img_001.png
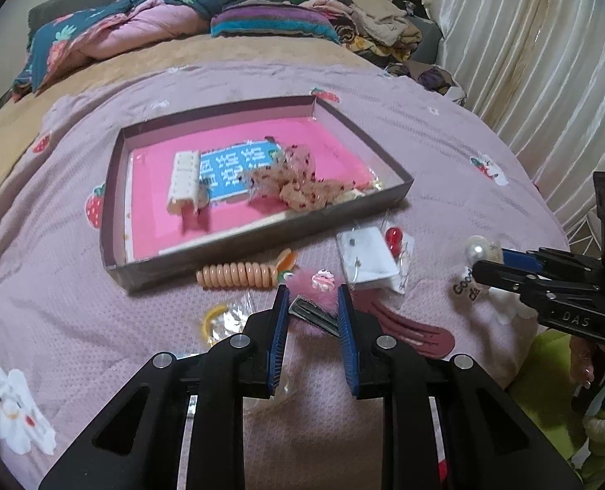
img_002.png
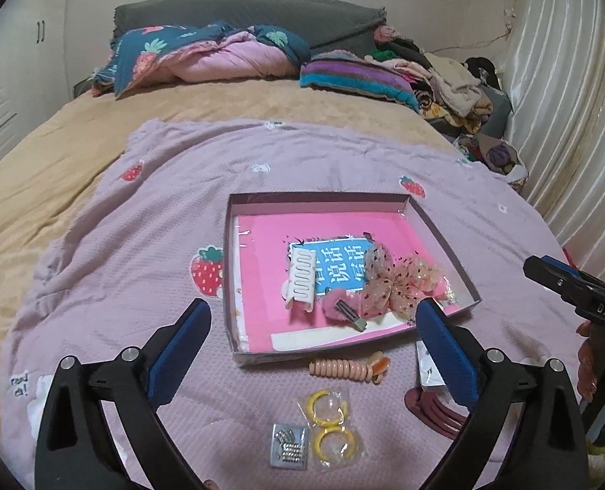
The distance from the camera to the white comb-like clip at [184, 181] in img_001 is 20.3 cm.
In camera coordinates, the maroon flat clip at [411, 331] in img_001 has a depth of 19.3 cm.
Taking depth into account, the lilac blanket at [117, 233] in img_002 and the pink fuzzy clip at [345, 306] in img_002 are 31.5 cm apart.
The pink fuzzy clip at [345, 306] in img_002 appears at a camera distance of 25.6 cm.
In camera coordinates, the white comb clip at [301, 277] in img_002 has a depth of 26.5 cm.
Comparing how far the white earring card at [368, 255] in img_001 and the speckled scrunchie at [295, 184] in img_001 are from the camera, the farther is the speckled scrunchie.
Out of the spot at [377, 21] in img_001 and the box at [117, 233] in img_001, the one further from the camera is the spot at [377, 21] in img_001.
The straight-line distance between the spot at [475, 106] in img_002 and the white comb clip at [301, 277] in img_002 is 189.8 cm.
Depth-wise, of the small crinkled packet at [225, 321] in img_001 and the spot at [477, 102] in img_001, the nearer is the small crinkled packet at [225, 321] in img_001.
